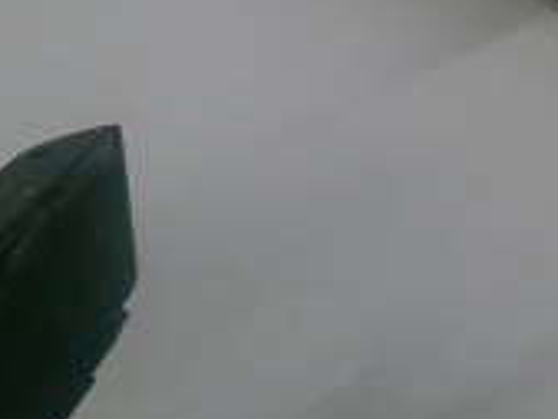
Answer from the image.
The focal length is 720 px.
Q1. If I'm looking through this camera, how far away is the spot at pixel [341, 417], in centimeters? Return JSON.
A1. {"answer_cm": 13.7}

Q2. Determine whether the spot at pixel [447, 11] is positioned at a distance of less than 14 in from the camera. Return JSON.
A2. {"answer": true}

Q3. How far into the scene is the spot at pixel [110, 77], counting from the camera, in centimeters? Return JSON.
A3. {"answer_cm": 20.2}

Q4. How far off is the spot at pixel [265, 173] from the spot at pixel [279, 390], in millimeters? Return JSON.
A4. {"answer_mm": 55}

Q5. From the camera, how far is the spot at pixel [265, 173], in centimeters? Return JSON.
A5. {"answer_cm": 17.5}

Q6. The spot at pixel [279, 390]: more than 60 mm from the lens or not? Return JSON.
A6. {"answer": true}

